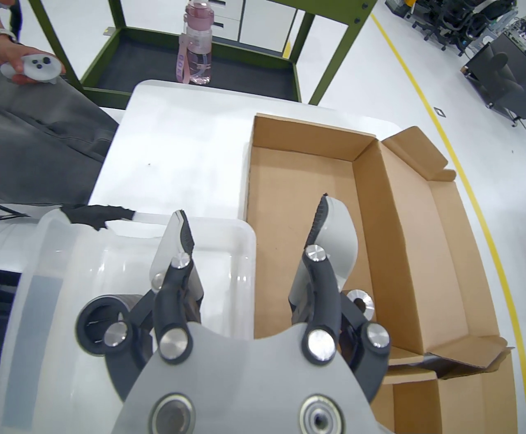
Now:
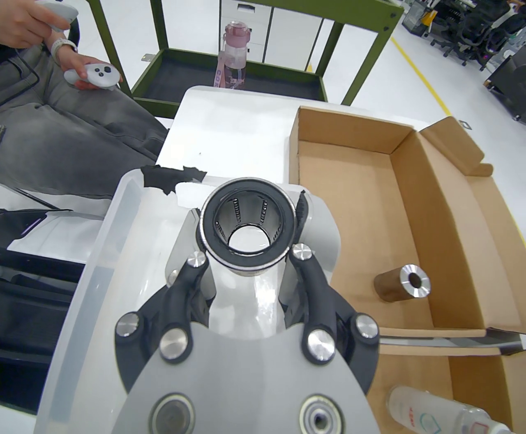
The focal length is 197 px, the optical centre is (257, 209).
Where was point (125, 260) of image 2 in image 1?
[67, 290]
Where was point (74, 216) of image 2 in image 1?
[28, 223]
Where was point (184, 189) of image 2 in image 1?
[117, 223]
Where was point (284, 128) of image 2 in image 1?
[245, 133]
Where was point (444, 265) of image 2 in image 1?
[392, 284]
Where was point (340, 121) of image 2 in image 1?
[299, 129]
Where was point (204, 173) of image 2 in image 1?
[133, 211]
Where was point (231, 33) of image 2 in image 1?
[192, 14]
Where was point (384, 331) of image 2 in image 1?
hidden
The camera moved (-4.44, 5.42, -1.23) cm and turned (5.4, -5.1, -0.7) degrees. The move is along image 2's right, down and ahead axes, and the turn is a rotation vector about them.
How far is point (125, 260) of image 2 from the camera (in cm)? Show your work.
In image 1: (67, 290)
Lens distortion: too large to triangulate
Estimated depth ≈ 25.1 cm
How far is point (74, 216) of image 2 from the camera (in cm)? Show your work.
In image 1: (28, 223)
Lens distortion: too large to triangulate
Estimated depth ≈ 51.5 cm
